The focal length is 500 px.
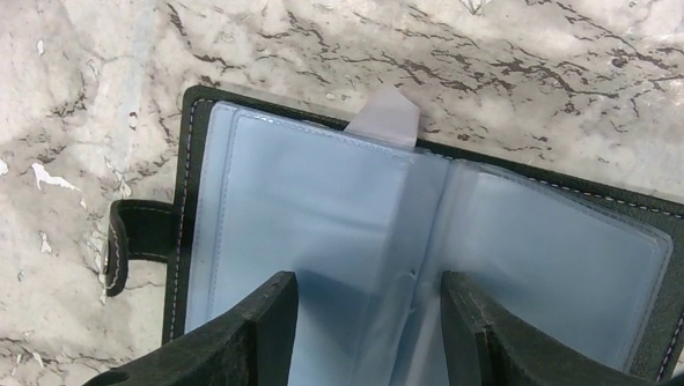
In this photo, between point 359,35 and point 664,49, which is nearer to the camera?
point 664,49

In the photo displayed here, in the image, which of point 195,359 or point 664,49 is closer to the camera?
point 195,359

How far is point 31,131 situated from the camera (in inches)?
7.41

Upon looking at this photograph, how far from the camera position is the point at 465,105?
14.0cm

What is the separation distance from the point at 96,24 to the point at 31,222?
3.08 inches

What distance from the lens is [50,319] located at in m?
0.203

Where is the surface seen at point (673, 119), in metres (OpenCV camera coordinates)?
(0.087, -0.019, 0.124)

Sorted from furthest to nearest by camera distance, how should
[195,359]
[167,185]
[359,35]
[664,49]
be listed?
[167,185] → [359,35] → [664,49] → [195,359]

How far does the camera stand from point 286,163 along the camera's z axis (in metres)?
0.148

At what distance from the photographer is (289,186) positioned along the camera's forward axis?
14.9cm

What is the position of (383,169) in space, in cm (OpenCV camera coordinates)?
(1.2, -0.7, 14.0)

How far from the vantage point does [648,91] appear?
0.409ft

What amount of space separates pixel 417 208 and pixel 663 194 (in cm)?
6.7

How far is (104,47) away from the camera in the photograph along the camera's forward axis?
0.567 feet

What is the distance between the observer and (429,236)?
0.144 metres

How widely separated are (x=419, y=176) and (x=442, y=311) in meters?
0.042

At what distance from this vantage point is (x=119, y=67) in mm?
172

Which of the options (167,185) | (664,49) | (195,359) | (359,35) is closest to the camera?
(195,359)

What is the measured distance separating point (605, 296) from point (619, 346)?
16 millimetres

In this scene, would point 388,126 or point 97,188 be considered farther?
point 97,188

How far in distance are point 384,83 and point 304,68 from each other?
2.5 cm

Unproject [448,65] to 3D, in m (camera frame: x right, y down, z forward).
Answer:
(0.030, -0.036, 0.140)

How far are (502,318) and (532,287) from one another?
4.2 cm
